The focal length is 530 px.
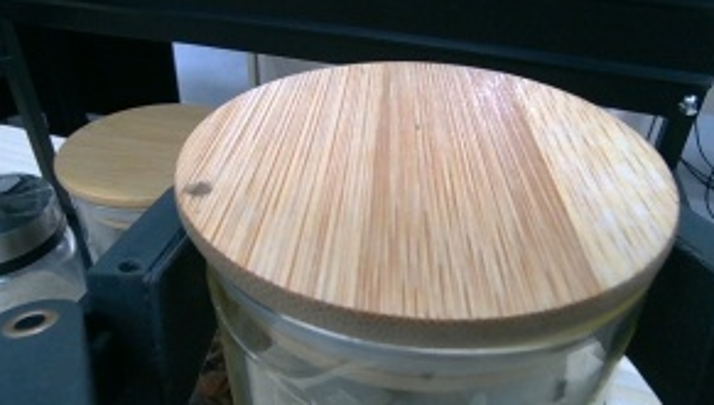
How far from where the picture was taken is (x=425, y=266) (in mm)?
52

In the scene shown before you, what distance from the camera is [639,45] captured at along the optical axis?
21.7cm

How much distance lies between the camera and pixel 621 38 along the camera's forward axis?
21.7 centimetres

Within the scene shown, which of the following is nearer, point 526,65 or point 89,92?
point 526,65

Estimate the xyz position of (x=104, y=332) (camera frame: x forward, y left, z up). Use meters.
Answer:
(0.069, 0.032, -0.017)

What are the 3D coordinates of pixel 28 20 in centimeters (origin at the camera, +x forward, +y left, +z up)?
(30.7, 19.5, 10.7)

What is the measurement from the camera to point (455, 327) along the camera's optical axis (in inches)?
1.87

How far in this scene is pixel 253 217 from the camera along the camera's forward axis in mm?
57

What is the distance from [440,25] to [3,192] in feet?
0.706

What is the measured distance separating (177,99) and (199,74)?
861 millimetres

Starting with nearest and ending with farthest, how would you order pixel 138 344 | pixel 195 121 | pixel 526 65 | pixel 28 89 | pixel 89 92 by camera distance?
pixel 138 344 < pixel 195 121 < pixel 526 65 < pixel 28 89 < pixel 89 92

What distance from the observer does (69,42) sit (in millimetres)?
1404

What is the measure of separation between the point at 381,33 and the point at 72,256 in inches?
7.34

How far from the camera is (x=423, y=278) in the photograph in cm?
5.0

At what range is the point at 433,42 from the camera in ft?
0.801

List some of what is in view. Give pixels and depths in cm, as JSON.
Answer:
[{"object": "bamboo lid", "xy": [428, 197], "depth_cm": 6.1}]

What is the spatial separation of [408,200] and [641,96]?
210mm

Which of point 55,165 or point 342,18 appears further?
point 342,18
